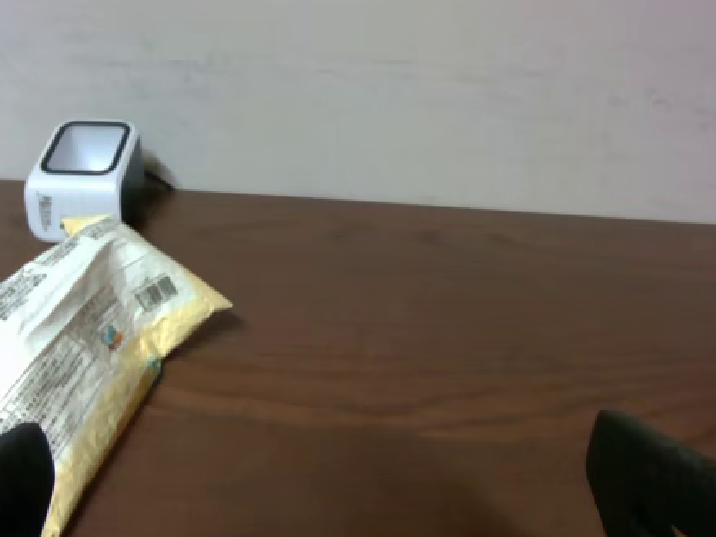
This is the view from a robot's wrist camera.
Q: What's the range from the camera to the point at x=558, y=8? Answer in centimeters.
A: 51.8
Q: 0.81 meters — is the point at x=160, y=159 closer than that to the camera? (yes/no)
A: yes
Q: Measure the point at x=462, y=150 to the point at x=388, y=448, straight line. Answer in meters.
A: 0.374
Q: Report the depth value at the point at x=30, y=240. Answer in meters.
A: 0.482
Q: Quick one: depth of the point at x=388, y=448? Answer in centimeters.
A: 30.7
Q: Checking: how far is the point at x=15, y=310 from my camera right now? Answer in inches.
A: 10.3
